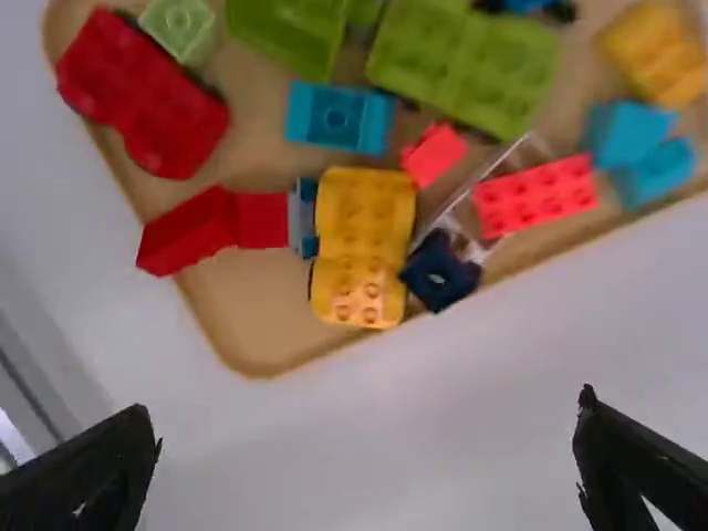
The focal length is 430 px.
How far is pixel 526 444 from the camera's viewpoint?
0.307 metres

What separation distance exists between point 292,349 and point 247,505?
5.54 inches

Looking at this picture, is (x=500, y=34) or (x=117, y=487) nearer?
(x=117, y=487)

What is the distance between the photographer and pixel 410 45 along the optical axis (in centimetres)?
22.5

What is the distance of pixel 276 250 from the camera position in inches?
11.09

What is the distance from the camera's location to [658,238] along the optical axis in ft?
0.877

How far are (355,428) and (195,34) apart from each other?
0.271 meters

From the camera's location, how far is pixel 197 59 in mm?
247

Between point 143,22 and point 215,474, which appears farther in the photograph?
point 215,474

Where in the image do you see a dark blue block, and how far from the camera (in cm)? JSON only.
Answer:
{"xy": [440, 273], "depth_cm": 23.5}

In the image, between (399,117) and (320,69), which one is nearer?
(320,69)

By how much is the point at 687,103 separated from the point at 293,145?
0.738 feet

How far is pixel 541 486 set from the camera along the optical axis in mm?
314

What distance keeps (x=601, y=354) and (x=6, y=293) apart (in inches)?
16.42

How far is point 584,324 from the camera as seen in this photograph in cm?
28.3

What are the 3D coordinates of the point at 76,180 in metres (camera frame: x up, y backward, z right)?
(0.059, -0.284, -0.190)

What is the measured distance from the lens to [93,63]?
9.33 inches

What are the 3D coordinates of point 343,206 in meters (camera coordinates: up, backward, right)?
(0.036, -0.247, -0.011)
